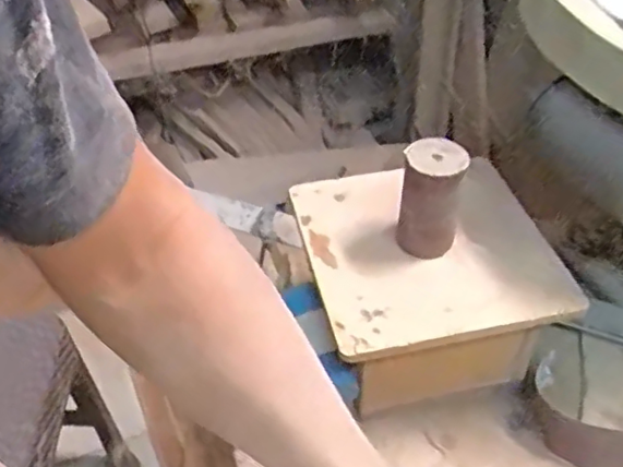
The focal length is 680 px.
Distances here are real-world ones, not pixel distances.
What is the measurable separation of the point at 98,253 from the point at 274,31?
135.2 cm

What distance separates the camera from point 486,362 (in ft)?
1.997

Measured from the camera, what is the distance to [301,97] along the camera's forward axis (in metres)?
1.646

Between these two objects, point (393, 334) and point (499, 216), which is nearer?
point (393, 334)

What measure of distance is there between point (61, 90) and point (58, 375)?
2.559ft

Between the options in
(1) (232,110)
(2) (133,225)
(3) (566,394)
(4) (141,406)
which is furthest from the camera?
(1) (232,110)

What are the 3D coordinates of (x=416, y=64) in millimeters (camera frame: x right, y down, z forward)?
(229, -369, 1485)

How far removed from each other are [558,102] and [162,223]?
0.379 m

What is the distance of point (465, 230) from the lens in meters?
0.568

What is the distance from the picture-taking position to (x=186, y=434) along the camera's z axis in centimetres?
137.2

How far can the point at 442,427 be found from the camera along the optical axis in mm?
597

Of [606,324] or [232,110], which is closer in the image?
[606,324]

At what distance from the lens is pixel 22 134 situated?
24.8 cm

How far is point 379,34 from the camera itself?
147.3 centimetres

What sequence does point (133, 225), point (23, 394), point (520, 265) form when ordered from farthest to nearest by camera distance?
point (23, 394), point (520, 265), point (133, 225)

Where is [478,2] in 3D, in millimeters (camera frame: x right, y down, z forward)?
(293, -405, 1192)

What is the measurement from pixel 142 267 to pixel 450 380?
1.199 ft

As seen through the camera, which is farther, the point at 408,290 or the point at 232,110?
the point at 232,110

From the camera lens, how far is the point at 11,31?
0.774 ft

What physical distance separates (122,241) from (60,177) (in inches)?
2.51

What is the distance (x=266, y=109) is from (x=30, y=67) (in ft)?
4.735

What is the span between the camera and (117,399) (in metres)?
1.350

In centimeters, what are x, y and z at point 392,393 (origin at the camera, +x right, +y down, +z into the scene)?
(7.1, 14.0, 59.6)
